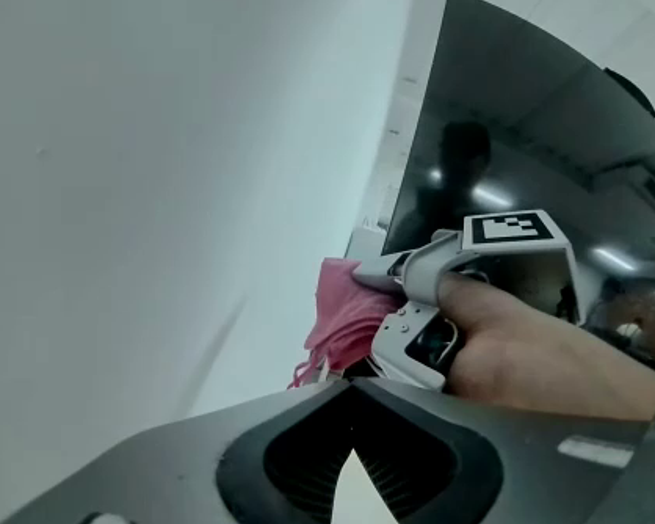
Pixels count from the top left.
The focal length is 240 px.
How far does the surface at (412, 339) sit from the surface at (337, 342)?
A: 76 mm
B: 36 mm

A

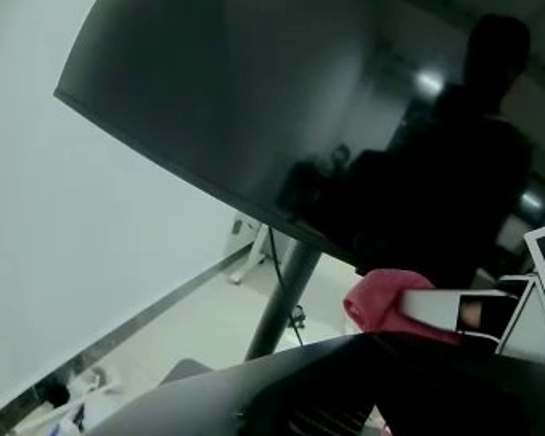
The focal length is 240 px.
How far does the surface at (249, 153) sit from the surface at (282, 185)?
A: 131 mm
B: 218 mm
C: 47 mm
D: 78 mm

C

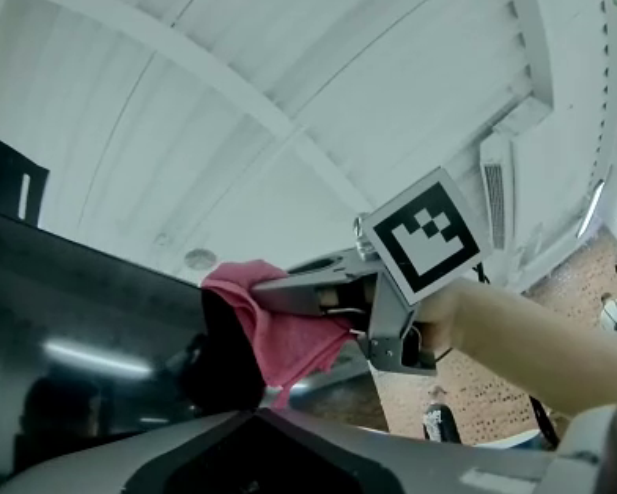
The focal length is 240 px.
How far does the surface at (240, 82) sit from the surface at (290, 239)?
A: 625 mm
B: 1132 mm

B

